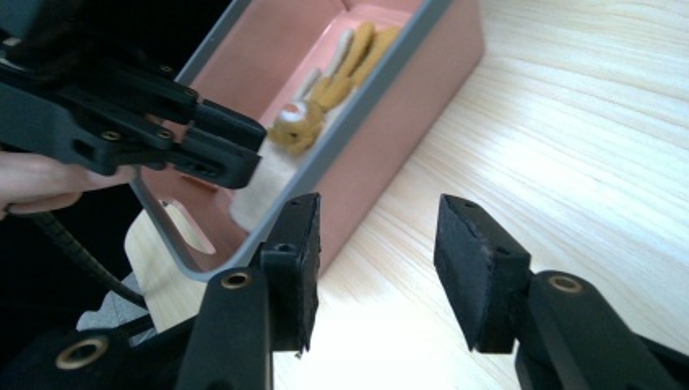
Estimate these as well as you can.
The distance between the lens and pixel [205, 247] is 13 in.
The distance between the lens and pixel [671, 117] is 7 in.
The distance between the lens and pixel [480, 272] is 3 in.
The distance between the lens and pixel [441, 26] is 8 in.
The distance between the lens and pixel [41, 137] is 6 in.
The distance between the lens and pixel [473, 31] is 9 in.
